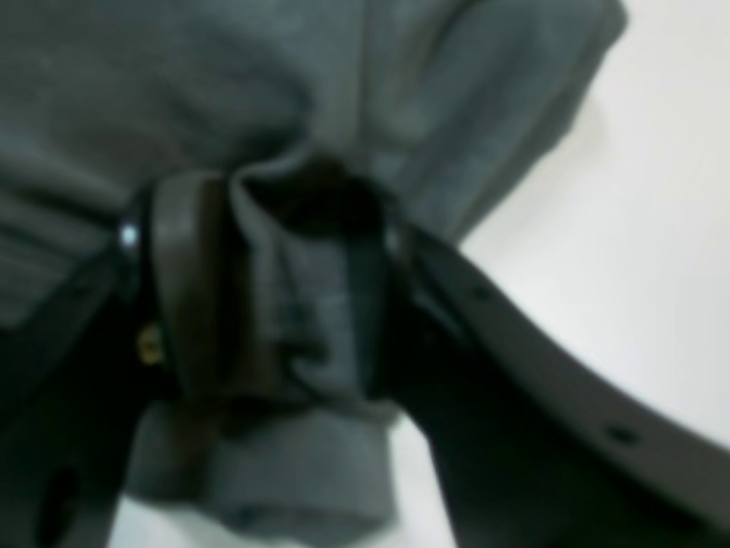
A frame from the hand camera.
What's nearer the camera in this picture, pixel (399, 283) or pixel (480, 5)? pixel (399, 283)
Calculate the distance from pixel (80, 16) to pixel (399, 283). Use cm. 9.0
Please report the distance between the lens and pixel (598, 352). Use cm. 16.0
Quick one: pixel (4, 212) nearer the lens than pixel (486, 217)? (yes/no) Yes.
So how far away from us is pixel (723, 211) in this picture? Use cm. 16.2
